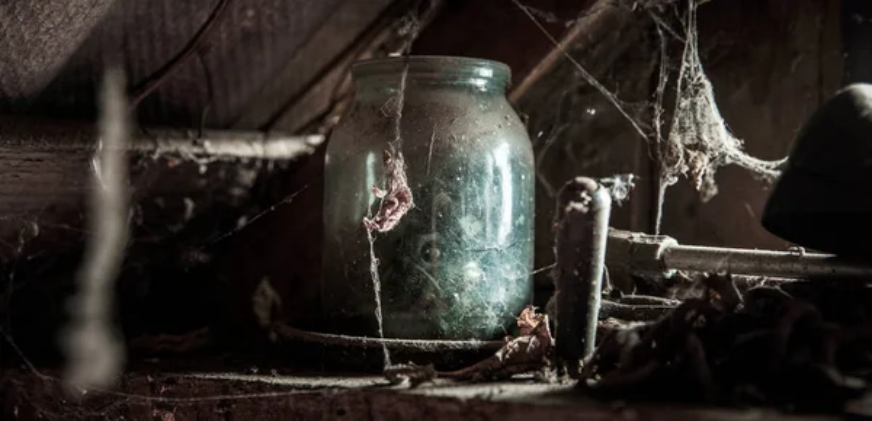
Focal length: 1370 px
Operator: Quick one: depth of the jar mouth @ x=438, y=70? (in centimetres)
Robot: 71.4 cm.
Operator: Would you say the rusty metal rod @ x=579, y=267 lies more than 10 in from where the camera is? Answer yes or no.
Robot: Yes.
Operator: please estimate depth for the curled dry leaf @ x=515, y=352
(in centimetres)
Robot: 67.1 cm.
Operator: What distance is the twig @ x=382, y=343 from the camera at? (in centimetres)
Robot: 67.3 cm.
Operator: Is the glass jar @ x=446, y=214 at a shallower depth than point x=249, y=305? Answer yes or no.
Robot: Yes.
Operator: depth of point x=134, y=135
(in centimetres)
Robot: 75.6 cm.
